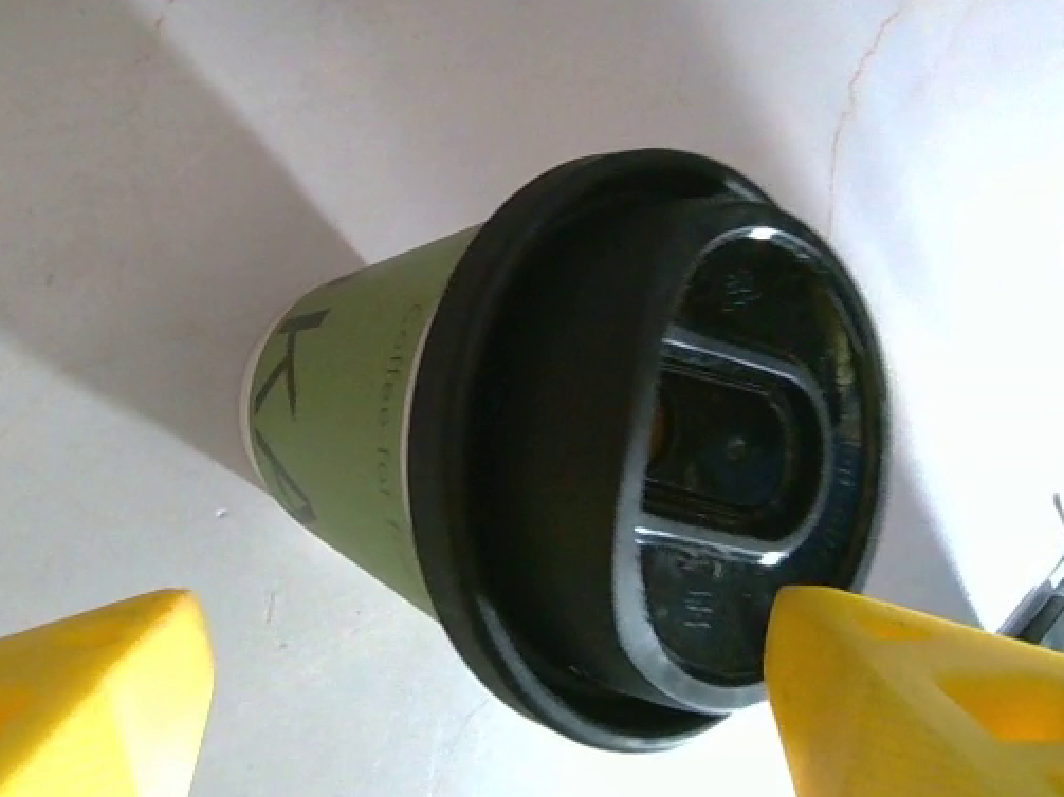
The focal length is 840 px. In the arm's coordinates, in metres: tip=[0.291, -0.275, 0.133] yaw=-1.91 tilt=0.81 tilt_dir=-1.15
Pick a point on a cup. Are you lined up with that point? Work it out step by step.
Cup: at (369, 430)
Going straight down, the gripper lands at: (436, 612)
Offset right in the picture: about 0.005 m, ignoring height (the point only appears left of the landing spot because of the viewpoint)
Offset up in the picture: about 0.021 m
Picture right, in the arm's axes = (cos(yaw), sin(yaw)) = (cos(-1.91), sin(-1.91)) = (-0.333, -0.943)
Picture up, in the arm's axes = (-sin(yaw), cos(yaw)) = (0.943, -0.333)
Move = offset right * picture right + offset up * picture up = 0.005 * (-0.333, -0.943) + 0.021 * (0.943, -0.333) = (0.018, -0.012) m
Target = tip + move = (0.291, -0.275) + (0.018, -0.012) = (0.309, -0.287) m
Distance to move = sqrt(0.018^2 + (-0.012)^2) = 0.022 m
Lined up (within 0.02 m)? 0.022 >= 0.02, so no
